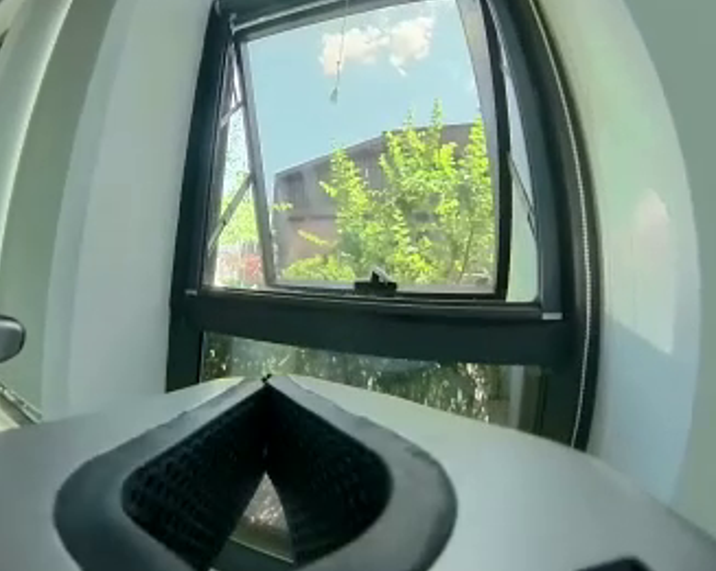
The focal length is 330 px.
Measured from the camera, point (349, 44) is 74.6 cm away.
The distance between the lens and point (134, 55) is 43.5 cm.
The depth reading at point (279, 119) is 80.8 cm.
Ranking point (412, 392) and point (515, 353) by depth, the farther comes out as point (412, 392).
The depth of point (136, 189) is 50.7 cm.
